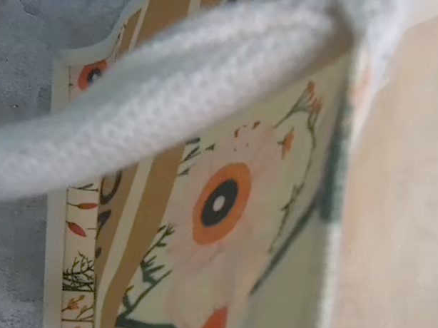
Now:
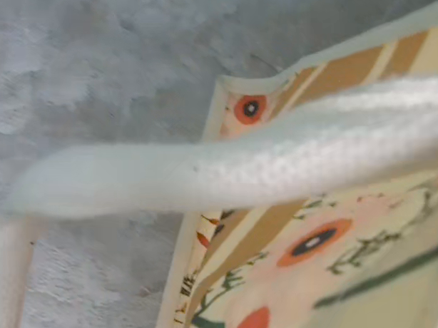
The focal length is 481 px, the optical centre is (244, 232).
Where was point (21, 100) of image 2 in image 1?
out of view
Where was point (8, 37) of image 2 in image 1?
out of view
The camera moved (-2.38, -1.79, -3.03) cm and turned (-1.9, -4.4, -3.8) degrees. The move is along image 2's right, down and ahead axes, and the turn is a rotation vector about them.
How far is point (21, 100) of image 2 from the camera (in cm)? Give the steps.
In image 1: out of view, so can't triangulate
Estimated depth ≈ 35.2 cm
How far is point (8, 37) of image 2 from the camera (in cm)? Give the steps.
In image 1: out of view, so can't triangulate
Estimated depth ≈ 35.5 cm
